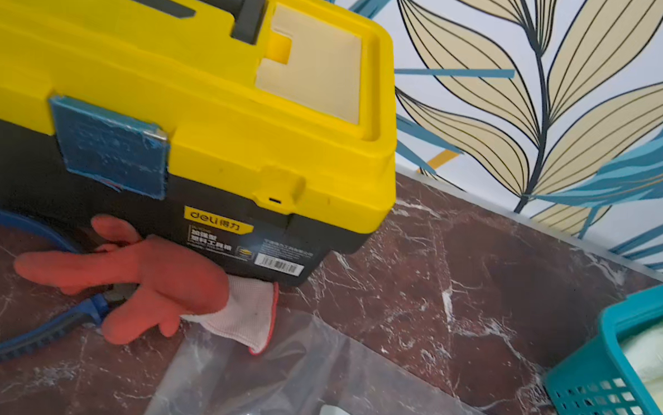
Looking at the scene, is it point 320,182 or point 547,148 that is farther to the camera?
point 547,148

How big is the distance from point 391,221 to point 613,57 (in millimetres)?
269

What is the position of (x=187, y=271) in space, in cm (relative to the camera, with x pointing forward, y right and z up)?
(28.6, -11.7, -4.9)

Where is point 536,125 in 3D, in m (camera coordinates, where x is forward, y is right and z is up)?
(0.505, 0.243, 0.090)

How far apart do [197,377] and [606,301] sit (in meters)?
0.534

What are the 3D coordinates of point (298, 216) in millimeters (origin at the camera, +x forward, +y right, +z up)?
(251, -24, -6)

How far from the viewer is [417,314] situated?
0.409m

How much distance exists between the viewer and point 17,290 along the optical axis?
0.262 m

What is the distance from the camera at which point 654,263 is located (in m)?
0.659

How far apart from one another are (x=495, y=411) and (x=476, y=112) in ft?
1.044

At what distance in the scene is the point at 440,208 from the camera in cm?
51.6

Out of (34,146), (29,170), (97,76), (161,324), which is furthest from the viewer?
(161,324)

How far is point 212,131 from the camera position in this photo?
0.215 metres

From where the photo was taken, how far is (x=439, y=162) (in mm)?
555

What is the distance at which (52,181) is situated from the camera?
251mm

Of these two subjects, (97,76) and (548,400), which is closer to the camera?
(97,76)

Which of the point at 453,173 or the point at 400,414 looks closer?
the point at 400,414

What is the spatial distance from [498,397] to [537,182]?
29.5cm

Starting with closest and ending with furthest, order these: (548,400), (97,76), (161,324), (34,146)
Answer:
1. (97,76)
2. (34,146)
3. (161,324)
4. (548,400)

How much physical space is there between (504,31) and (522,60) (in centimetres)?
4.0

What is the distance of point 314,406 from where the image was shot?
1.023ft

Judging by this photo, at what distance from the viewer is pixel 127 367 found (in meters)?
0.266

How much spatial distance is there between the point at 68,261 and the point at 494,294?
44.8 centimetres
